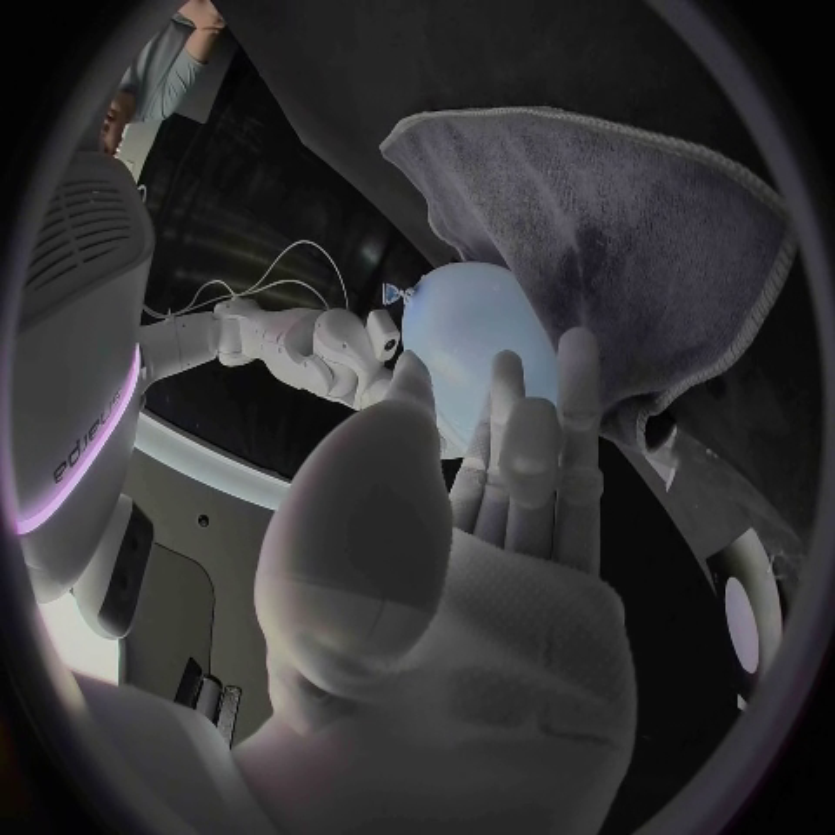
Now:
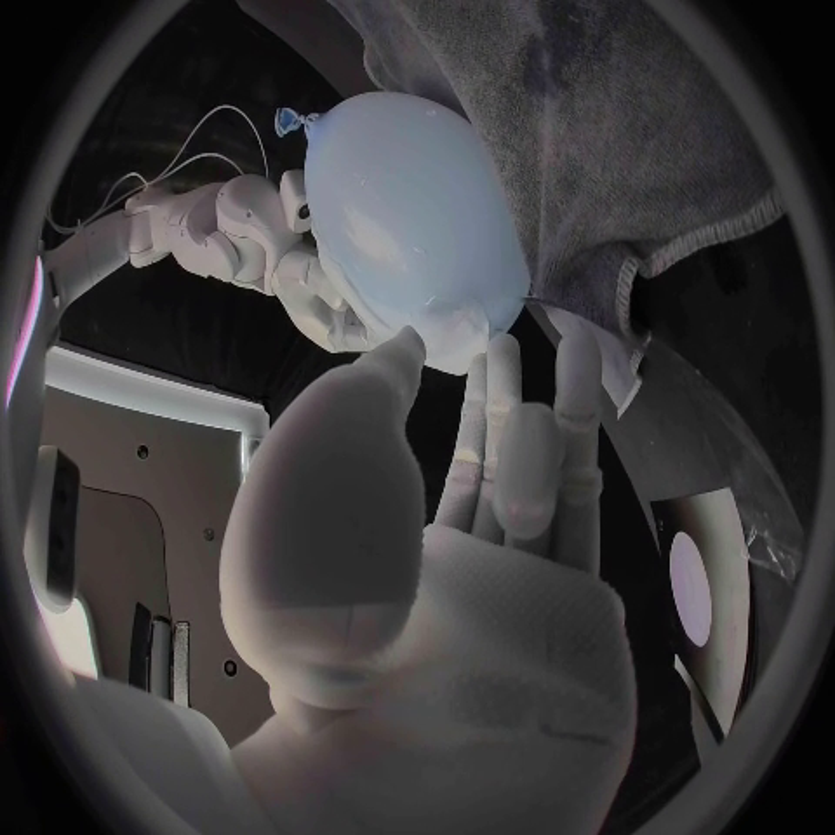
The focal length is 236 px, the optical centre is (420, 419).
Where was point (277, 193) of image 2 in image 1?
[364, 327]
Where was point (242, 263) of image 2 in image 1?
[335, 383]
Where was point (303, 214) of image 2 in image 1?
[388, 347]
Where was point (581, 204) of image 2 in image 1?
[610, 370]
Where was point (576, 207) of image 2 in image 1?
[607, 372]
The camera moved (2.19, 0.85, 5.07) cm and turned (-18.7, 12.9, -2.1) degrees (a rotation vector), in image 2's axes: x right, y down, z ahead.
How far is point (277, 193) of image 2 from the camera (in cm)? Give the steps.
Match in image 1: (364, 327)
Lens distortion: too large to triangulate
Depth by eye ≈ 19.4 cm
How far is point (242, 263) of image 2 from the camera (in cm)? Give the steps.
Match in image 1: (335, 383)
Lens distortion: too large to triangulate
Depth by eye ≈ 21.2 cm
